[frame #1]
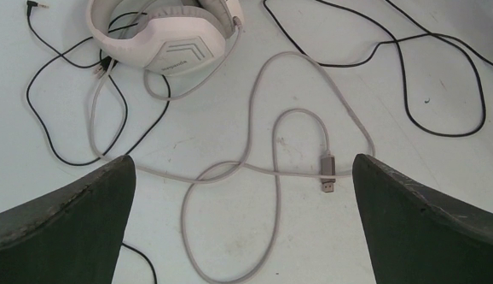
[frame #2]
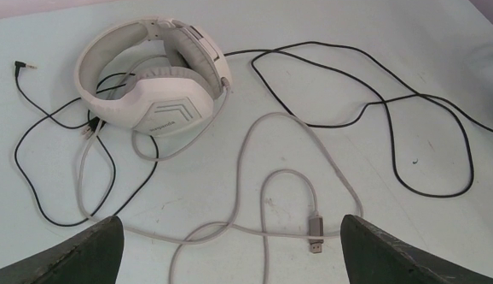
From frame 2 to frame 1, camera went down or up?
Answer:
Down
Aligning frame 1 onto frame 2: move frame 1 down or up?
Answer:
Down
